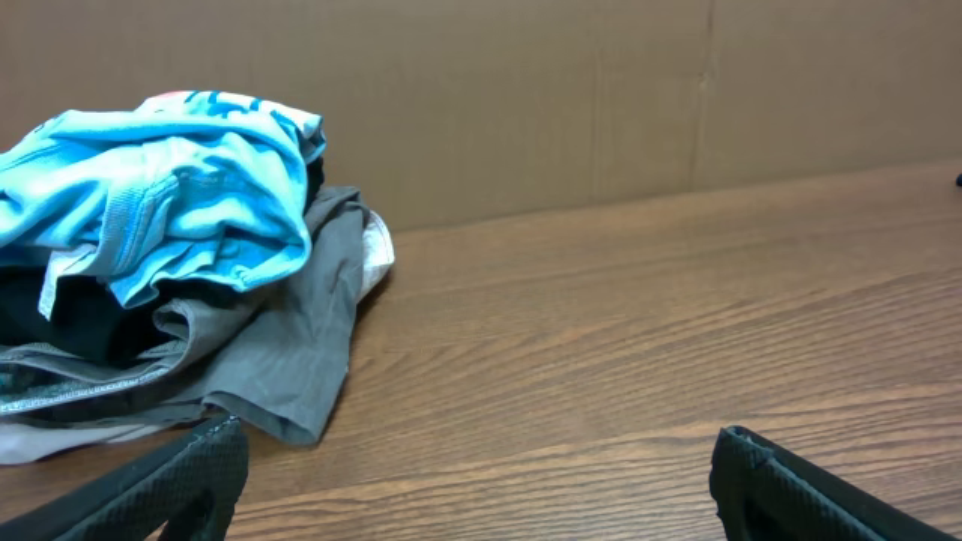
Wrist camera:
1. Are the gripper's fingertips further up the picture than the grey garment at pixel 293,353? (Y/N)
N.
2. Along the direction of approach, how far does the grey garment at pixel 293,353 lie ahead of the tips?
Roughly 19.5 cm ahead of the tips.
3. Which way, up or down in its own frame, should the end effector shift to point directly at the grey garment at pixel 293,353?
It's down in the gripper's frame.
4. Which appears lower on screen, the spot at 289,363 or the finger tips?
In the image, the finger tips appear lower than the spot at 289,363.
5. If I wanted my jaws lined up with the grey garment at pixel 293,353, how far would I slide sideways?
I'd say 12.5 cm to the left.
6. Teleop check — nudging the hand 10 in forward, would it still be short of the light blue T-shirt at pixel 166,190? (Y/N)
N
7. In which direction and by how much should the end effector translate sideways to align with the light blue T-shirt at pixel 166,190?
Should be 17.6 cm to the left.
